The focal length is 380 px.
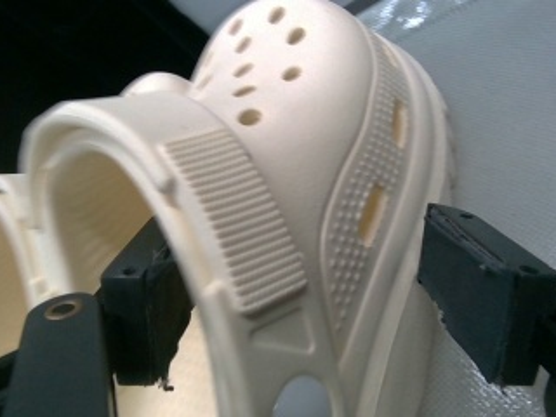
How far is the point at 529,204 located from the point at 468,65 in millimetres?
67

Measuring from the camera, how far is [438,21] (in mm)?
175

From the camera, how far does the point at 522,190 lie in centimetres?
12.7

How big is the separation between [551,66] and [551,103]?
15mm

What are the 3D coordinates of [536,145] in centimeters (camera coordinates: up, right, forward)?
(2.2, 8.9, 13.0)

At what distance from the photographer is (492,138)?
14.0cm

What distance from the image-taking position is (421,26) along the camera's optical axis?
18.0 cm

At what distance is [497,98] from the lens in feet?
0.47

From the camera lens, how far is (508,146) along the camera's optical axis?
0.445ft

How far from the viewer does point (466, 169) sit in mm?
142

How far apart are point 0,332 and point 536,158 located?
24.6 cm

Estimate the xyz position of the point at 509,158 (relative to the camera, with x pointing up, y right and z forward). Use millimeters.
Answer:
(18, 83, 134)

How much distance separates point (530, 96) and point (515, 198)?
40 mm

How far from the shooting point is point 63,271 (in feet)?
0.43

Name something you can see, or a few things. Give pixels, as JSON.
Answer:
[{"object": "heel strap", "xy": [231, 226]}]
